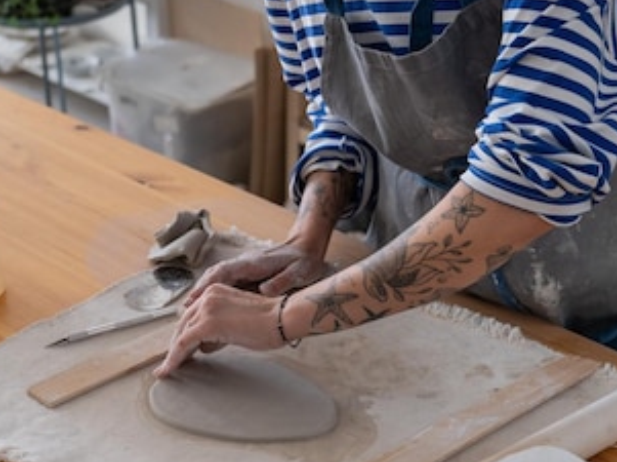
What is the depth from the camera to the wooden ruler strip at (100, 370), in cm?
144.1
